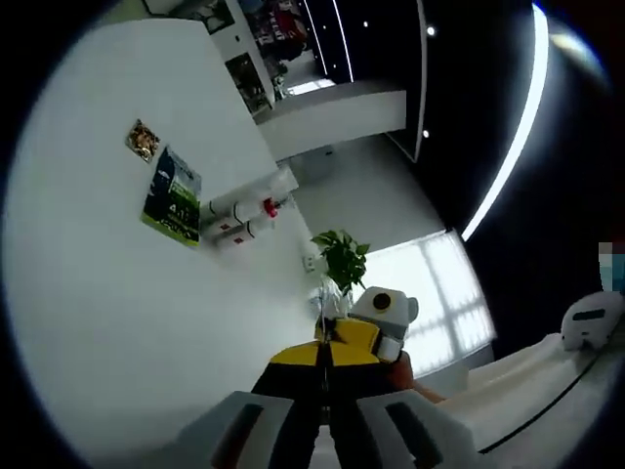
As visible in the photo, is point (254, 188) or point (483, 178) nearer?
point (254, 188)

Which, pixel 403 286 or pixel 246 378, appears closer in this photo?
pixel 246 378

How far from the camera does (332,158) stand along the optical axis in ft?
11.216

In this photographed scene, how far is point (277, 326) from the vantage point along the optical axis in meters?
0.529

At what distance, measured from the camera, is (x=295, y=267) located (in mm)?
931

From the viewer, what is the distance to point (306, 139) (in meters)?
2.590

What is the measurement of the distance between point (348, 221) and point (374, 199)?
0.545 meters

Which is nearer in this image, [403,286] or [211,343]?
[211,343]

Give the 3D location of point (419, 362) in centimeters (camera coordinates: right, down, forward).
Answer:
(117.4, 138.2, 200.6)

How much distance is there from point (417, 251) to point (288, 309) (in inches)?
93.65

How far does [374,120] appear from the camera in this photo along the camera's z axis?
2.469m

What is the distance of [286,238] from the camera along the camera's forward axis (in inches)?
36.39

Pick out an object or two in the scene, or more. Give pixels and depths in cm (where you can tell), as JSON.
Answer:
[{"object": "green potted plant", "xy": [342, 259], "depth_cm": 111.0}, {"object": "bright window", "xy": [439, 293]}]

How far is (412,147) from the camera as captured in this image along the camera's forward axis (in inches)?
115.04

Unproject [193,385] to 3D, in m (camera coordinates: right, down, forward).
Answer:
(-0.165, 0.177, 0.183)

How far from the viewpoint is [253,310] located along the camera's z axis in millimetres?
430

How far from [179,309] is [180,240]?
0.103 meters

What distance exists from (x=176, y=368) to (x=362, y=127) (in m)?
3.124
